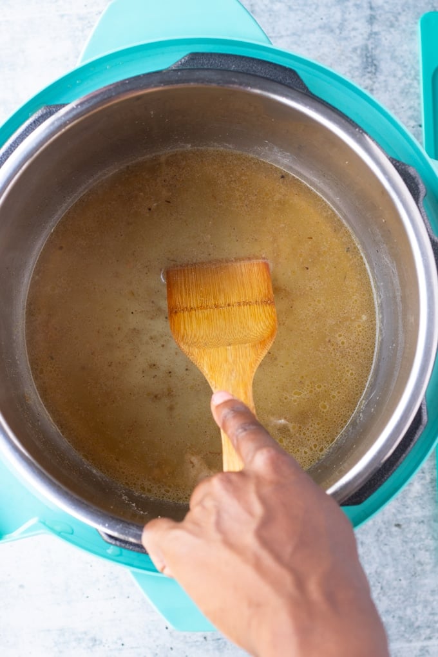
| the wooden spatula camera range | 54.6cm |
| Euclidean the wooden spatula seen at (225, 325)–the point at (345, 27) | 24.6cm |
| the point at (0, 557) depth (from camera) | 62.0cm |
